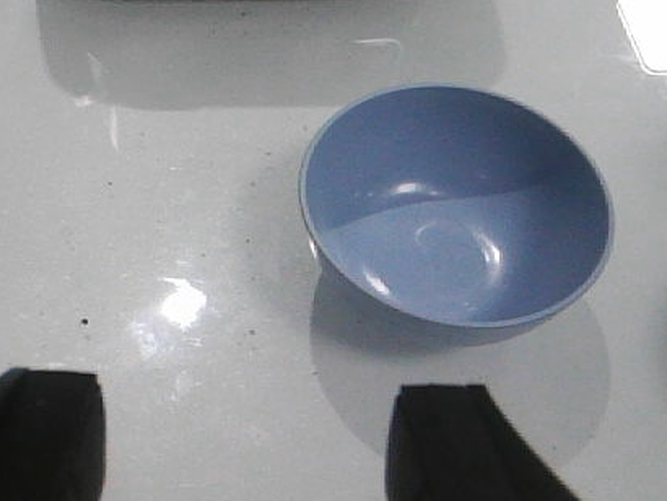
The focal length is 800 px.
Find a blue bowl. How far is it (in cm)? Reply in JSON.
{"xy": [453, 213], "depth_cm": 40.3}
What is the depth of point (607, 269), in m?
0.394
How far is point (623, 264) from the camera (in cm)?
39.5
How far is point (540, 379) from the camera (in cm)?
35.9
